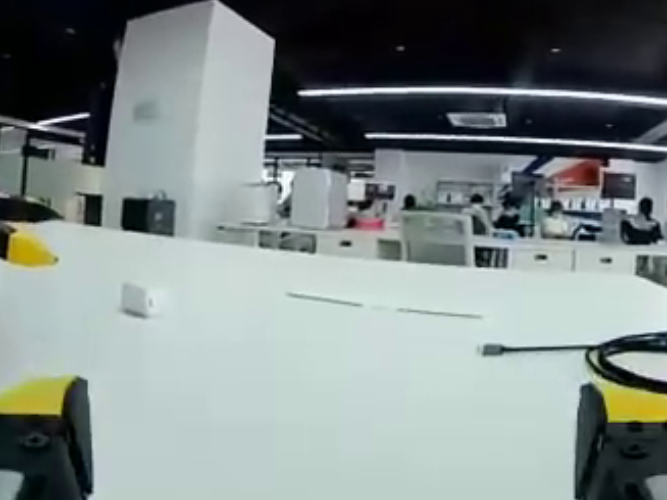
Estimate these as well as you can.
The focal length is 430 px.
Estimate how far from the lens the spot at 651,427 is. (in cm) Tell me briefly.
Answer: In camera coordinates, the spot at 651,427 has a depth of 7.5 centimetres.
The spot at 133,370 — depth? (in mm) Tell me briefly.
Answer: Measured from the camera, the spot at 133,370 is 313 millimetres away.
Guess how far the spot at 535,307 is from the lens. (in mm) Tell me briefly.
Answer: Measured from the camera, the spot at 535,307 is 641 millimetres away.
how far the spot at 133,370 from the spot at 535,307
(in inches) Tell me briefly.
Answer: The 3D distance between the spot at 133,370 and the spot at 535,307 comes to 23.1 inches.
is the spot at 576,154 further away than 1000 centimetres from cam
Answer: No
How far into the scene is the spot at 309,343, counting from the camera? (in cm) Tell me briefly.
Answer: In this image, the depth of the spot at 309,343 is roughly 43.8 centimetres.
